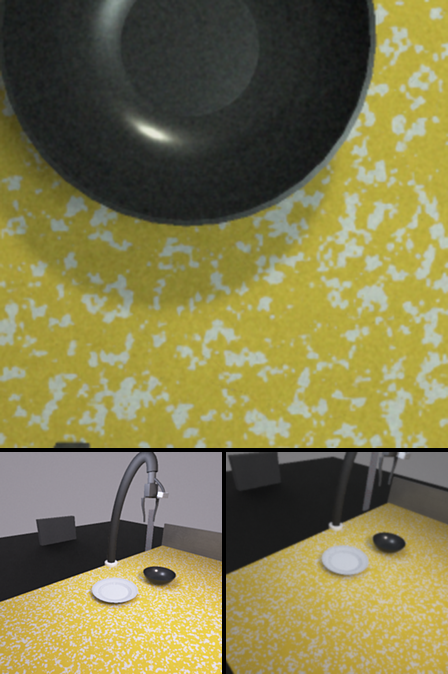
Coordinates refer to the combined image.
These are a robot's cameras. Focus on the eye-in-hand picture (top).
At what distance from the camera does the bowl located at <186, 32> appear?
About 44.7cm

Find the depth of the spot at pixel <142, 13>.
About 44.5cm

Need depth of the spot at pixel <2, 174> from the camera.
About 45.9cm

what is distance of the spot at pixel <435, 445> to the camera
About 48.8cm

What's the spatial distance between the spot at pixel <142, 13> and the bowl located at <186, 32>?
About 2.6cm

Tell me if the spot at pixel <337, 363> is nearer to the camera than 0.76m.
Yes

